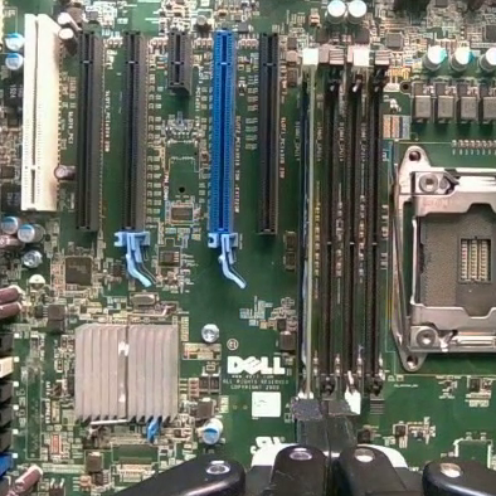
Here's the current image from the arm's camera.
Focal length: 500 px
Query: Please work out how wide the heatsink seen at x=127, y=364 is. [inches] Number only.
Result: 1.7
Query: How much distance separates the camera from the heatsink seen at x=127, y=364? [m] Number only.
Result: 0.221
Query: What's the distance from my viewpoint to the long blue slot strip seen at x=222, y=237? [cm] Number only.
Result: 21.7
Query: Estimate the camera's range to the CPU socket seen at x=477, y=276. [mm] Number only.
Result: 229
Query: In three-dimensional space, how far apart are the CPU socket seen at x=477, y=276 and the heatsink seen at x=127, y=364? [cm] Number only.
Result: 16.4
